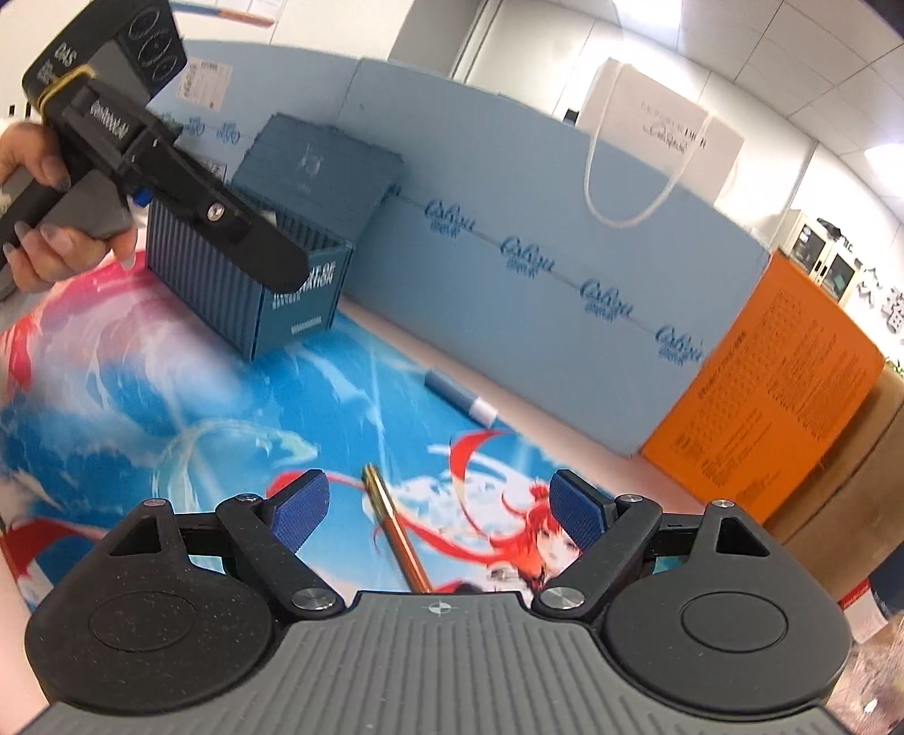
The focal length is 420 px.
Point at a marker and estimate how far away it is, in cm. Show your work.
Pixel: (438, 381)
Edges: (425, 374), (494, 421)
Apparent span = sqrt((494 - 425)**2 + (421 - 374)**2) = 83 px
Real span ~ 7.8 cm
Distance from the camera = focal length * real span / apparent span = 420 * 7.8 / 83 = 39.5 cm
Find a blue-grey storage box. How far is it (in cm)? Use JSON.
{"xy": [321, 180], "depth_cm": 38.2}
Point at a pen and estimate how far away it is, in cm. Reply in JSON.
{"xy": [387, 517], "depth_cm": 26.1}
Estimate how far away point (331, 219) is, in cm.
37.7
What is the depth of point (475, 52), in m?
3.290
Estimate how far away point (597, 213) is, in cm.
34.3
